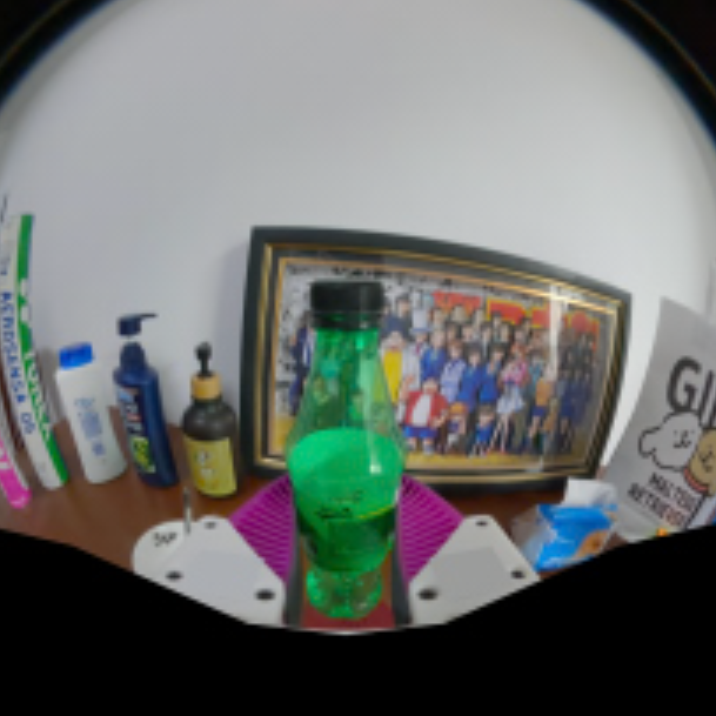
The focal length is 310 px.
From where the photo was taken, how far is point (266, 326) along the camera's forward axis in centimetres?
38.7

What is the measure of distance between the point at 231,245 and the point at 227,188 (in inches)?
3.70

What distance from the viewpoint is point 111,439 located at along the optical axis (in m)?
0.327

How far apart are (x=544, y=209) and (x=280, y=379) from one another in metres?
0.491

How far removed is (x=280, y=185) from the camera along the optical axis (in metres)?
0.394

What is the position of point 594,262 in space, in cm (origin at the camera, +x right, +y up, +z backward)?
(42.8, 16.9, -40.8)

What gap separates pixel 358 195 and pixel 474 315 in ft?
0.768

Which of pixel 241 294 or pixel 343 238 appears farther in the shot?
pixel 241 294

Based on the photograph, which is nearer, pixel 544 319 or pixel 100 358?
pixel 544 319

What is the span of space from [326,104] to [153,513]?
2.104 feet

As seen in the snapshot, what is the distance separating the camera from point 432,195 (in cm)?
39.5

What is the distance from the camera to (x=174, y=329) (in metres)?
0.457

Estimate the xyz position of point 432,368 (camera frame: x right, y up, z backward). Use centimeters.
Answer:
(9.8, -1.4, -40.2)

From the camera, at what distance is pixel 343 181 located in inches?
15.45

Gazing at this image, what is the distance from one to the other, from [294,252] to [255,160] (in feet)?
0.594

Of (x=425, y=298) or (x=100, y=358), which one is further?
(x=100, y=358)

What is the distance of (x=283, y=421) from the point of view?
41.5cm

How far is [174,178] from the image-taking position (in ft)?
1.258

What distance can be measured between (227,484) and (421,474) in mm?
267

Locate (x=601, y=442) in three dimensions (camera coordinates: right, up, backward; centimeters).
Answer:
(43.3, -15.0, -39.7)

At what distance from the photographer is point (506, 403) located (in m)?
0.406
